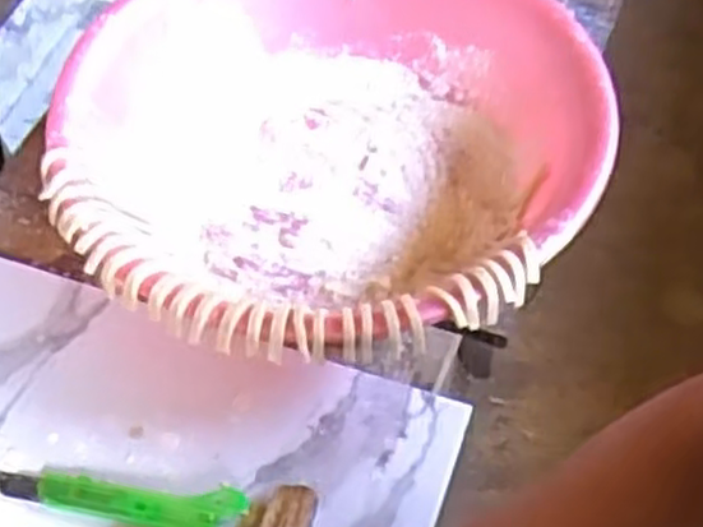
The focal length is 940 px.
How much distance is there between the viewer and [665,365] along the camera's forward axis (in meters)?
1.79

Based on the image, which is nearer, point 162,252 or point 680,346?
point 162,252

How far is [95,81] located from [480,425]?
41.90 inches

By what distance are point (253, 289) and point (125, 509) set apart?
210mm

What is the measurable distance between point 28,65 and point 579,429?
1.36 meters

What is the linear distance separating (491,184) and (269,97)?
0.22m

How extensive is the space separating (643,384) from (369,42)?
1.11m

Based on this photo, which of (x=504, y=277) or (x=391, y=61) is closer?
(x=504, y=277)

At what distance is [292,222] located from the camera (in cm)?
78.9

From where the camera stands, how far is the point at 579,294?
1839 mm

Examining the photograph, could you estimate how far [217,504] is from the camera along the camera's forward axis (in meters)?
0.62

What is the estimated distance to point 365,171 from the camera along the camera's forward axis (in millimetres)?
825

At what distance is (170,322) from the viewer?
61.4 cm

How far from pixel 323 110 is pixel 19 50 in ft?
4.47

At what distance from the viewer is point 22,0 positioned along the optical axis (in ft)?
6.43

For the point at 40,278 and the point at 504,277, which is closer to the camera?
the point at 504,277

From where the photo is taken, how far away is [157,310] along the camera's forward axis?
613 millimetres

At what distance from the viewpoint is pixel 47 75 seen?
2082 millimetres

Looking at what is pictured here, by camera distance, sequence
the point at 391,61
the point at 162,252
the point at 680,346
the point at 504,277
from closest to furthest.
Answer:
the point at 504,277, the point at 162,252, the point at 391,61, the point at 680,346

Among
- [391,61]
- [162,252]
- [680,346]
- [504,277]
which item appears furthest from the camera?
[680,346]

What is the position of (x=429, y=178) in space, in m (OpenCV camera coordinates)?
(0.066, -0.073, 0.820)

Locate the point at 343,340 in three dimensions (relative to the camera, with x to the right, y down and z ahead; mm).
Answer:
(-6, 49, 606)

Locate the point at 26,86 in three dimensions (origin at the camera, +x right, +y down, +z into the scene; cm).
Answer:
(-71.0, -38.6, 202.2)
